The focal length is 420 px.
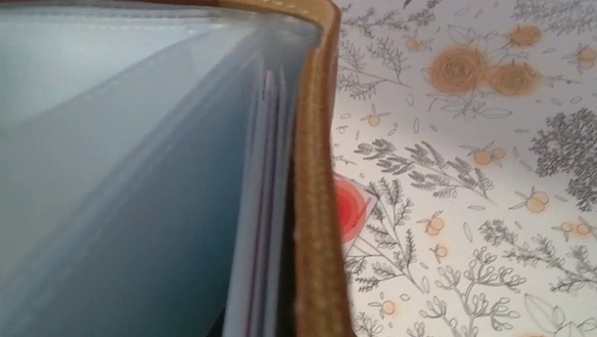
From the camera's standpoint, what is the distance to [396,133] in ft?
1.14

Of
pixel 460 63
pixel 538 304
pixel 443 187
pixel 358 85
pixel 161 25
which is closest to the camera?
pixel 161 25

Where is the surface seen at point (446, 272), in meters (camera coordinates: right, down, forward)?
(0.103, 0.072, 0.301)

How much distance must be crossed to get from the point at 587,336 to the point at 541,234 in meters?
0.06

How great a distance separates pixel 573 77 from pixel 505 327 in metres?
0.19

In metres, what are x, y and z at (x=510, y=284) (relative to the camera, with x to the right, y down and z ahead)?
(0.140, 0.077, 0.286)

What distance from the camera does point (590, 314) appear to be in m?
0.27

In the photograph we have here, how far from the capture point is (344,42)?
15.46 inches

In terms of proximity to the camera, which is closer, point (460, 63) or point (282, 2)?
point (282, 2)

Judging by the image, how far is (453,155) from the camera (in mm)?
325

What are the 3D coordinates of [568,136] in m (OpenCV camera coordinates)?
(0.189, -0.023, 0.302)

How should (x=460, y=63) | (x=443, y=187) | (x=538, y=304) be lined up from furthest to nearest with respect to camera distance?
1. (x=460, y=63)
2. (x=443, y=187)
3. (x=538, y=304)

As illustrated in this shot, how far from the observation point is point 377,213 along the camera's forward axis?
33.1 centimetres

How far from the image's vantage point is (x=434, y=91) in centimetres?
34.7

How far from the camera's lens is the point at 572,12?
329mm

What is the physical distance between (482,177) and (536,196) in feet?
0.12

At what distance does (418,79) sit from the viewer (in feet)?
1.17

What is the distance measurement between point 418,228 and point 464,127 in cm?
8.6

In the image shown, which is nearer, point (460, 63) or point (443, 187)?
point (443, 187)

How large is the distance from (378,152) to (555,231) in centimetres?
13.3

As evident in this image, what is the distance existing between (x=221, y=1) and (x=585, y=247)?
285 mm

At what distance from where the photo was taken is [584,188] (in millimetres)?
289

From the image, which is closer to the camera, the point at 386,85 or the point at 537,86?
the point at 537,86
